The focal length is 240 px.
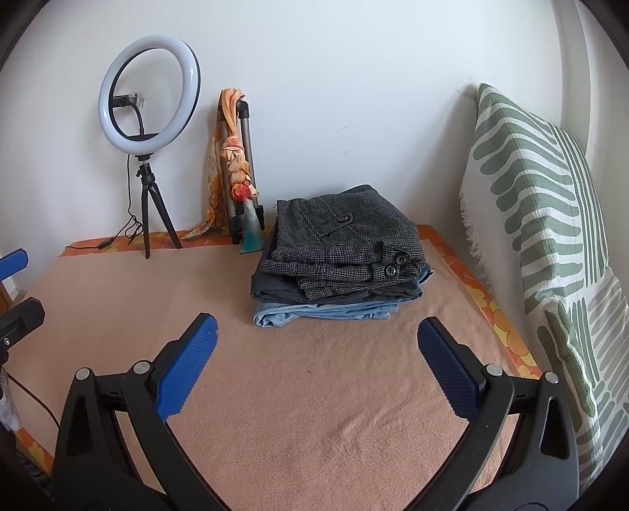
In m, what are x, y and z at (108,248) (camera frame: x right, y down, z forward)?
(-0.586, -0.007, 0.506)

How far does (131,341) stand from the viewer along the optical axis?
1.004 ft

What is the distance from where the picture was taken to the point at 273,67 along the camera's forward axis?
419 mm

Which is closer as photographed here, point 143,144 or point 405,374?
point 405,374

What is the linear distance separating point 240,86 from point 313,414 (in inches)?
24.02

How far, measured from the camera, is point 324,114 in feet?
1.567

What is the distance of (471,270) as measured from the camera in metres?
0.480

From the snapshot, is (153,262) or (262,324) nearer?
(262,324)

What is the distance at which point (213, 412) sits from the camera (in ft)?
0.750

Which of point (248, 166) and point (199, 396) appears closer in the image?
point (199, 396)

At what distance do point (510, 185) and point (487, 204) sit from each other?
0.076 meters

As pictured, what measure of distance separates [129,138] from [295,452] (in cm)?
58.5

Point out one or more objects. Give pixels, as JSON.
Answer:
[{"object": "green-striped pillow", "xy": [542, 236]}]

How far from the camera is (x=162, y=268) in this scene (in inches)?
18.16

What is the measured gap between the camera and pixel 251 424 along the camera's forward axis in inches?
8.63

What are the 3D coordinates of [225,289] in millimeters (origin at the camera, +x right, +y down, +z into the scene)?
(-167, 72, 430)

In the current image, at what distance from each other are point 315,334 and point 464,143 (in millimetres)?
601

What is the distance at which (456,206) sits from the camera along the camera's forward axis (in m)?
0.584
